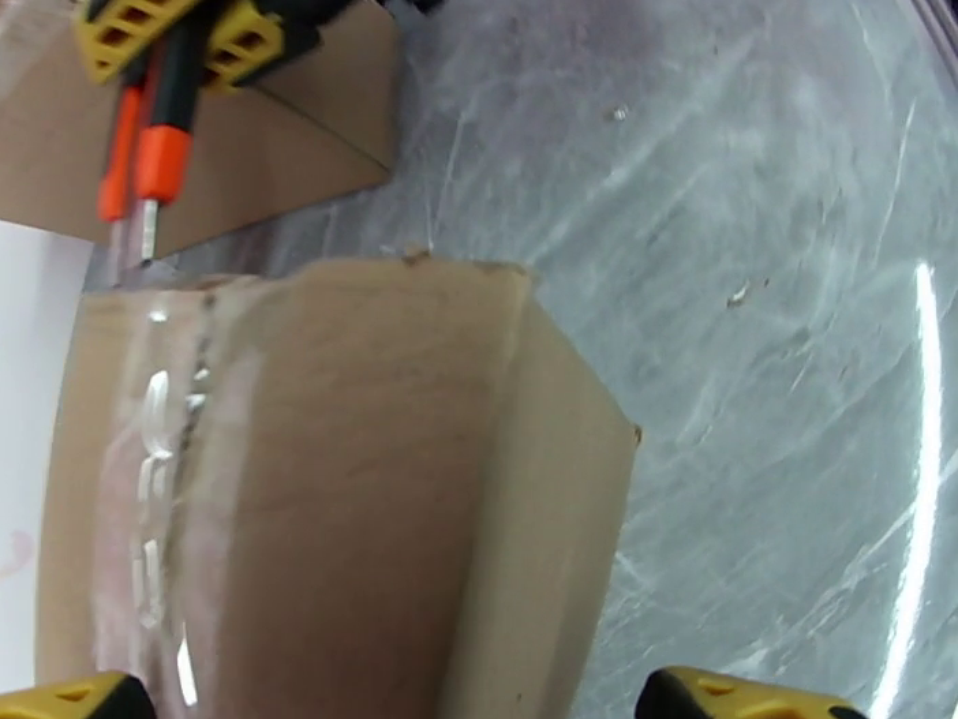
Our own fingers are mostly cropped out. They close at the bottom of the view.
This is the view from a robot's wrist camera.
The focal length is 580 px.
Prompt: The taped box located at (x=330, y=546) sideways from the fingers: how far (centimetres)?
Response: 1.3 cm left

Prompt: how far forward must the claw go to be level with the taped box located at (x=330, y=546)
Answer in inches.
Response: approximately 0.6 in

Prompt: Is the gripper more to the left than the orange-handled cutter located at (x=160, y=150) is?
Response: no

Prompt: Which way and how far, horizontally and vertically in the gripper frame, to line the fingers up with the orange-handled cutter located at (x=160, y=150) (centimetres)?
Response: 6.5 cm left, then 9.0 cm up

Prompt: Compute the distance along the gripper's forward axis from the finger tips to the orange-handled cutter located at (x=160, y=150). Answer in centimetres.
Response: approximately 9.1 cm

